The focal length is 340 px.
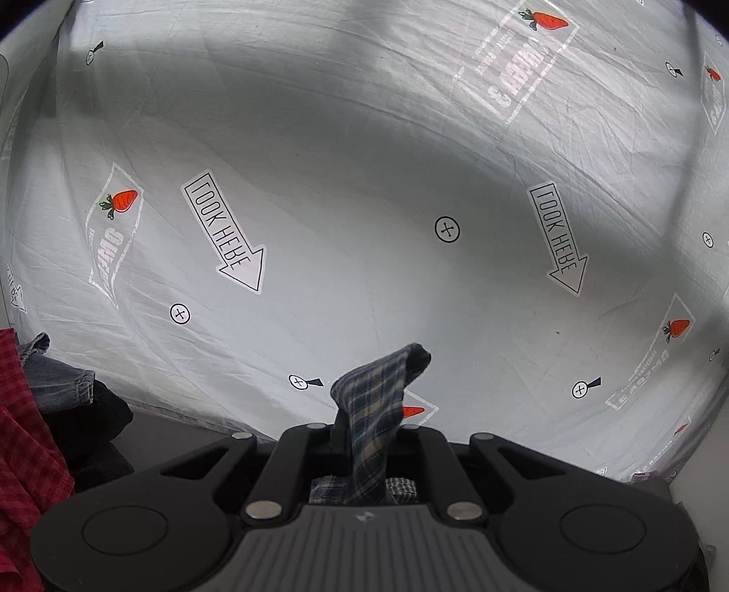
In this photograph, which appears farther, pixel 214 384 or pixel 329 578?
pixel 214 384

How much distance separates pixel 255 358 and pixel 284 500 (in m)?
0.40

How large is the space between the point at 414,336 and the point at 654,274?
40.1cm

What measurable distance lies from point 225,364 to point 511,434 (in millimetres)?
439

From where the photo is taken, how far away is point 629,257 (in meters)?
0.38

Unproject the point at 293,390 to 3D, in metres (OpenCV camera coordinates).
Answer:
(-0.098, 0.085, 0.464)

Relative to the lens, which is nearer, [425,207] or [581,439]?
[425,207]

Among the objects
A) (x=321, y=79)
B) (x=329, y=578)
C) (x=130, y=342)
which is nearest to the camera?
(x=329, y=578)

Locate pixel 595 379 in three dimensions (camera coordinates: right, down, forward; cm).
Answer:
(35.1, 7.6, 42.9)

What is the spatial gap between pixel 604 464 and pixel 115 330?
38.99 inches

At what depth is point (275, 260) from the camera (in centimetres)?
37.8

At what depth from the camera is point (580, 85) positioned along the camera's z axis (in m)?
0.29

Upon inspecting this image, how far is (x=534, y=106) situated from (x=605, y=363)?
0.37 meters

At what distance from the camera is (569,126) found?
0.31 meters

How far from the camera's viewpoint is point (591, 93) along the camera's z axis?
0.29 m

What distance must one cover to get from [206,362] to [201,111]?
0.34m

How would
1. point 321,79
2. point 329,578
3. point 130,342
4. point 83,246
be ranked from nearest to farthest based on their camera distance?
1. point 329,578
2. point 321,79
3. point 83,246
4. point 130,342

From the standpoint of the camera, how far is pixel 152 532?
4.6 centimetres

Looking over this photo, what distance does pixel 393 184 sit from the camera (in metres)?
0.35

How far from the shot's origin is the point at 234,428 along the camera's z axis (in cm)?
50.4

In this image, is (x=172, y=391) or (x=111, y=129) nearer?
(x=111, y=129)

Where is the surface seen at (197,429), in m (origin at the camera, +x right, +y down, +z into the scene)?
(-0.268, 0.162, 0.490)

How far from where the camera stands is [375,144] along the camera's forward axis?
1.080 feet
